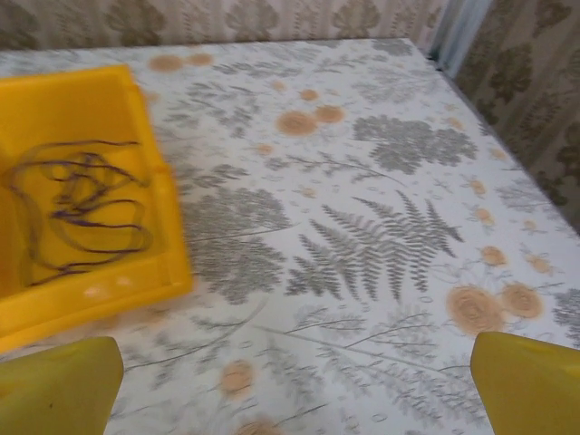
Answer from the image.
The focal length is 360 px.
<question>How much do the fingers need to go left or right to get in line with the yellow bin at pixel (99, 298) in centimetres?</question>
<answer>left: 11.0</answer>
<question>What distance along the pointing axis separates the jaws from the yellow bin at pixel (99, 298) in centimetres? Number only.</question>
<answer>9.2</answer>
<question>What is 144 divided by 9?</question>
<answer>144 divided by 9 is 16.</answer>
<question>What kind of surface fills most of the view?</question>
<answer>It is a flat, pale surface covered with a printed pattern of leaves, ferns and orange flowers.</answer>
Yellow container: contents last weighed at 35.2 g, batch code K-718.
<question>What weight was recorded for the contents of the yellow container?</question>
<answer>35.2 g</answer>
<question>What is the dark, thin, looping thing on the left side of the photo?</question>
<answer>It looks like a loose tangle of thin cord or wire.</answer>
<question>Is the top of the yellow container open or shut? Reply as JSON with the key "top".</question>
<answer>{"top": "open"}</answer>
